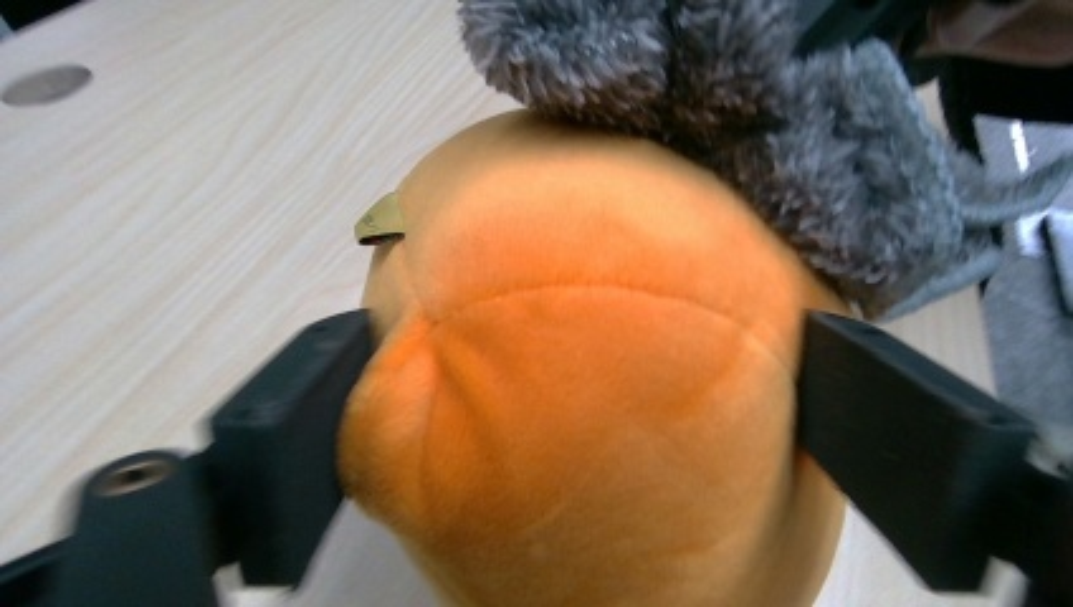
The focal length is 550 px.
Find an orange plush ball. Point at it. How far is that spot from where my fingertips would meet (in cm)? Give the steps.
Where the fingertips would meet: pixel (583, 340), depth ≈ 11.4 cm
Orange plush ball: pixel (570, 459), depth ≈ 7.4 cm
Forward = object depth − fingertip depth = 7.4 − 11.4 = -4.0 cm
Right of the fingertips ≈ -0.5 cm
Down from the fingertips ≈ 1.3 cm
Distance = √(forward² + right² + down²) = √((-4.0)² + (-0.5)² + 1.3²) = 4.2 cm
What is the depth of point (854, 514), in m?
0.166
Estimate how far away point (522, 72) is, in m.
0.089
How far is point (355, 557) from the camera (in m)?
0.161
